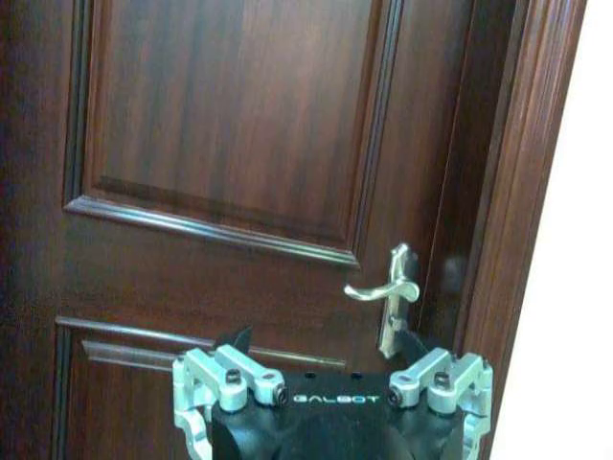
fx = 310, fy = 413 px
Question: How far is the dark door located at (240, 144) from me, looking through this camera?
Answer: 18 in

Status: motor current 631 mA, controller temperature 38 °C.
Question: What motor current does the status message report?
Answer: The motor current is reported as 631 mA.

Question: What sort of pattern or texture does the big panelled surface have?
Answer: Dark brown wood grain

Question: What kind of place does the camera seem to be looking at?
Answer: It is facing a closed wooden door set in a frame beside a plain white wall.

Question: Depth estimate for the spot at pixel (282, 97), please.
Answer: 18 in

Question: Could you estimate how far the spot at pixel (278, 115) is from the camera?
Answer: 18 in

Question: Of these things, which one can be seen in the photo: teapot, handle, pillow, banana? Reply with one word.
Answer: Handle

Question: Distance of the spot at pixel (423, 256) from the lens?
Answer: 20 in

